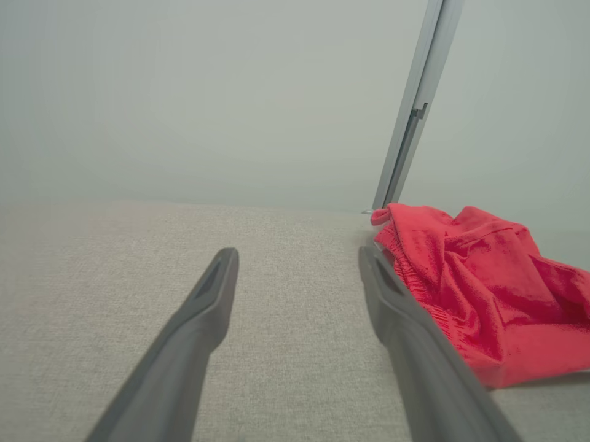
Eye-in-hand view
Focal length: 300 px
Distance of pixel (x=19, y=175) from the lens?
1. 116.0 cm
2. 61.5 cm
2. 61.5 cm
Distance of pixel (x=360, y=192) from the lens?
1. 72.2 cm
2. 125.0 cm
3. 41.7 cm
1. 72.2 cm
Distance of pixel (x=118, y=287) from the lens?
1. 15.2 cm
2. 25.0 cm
2. 25.0 cm
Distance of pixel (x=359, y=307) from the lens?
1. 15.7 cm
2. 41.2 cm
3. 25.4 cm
3. 25.4 cm
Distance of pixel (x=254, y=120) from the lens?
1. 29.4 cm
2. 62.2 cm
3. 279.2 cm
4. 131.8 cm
2. 62.2 cm
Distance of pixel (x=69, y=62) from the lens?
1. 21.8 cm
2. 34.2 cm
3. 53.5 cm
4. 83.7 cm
3. 53.5 cm
